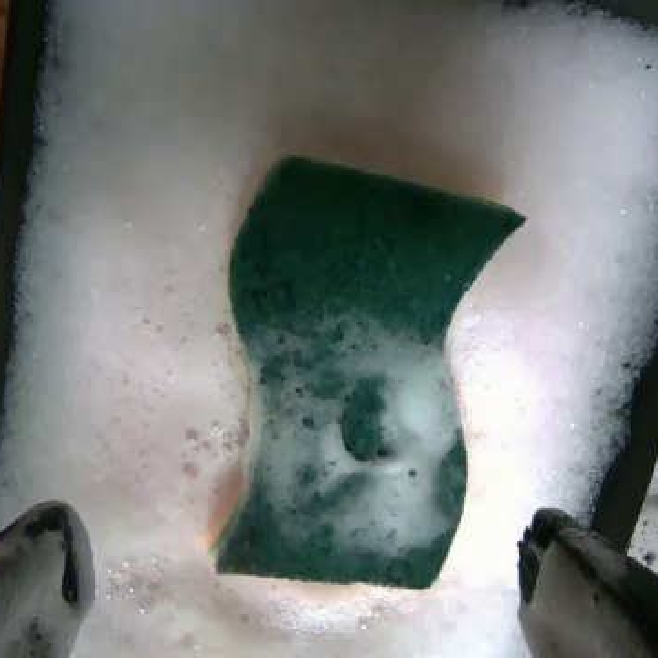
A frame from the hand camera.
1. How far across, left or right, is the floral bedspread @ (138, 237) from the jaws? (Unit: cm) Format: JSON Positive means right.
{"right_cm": null}
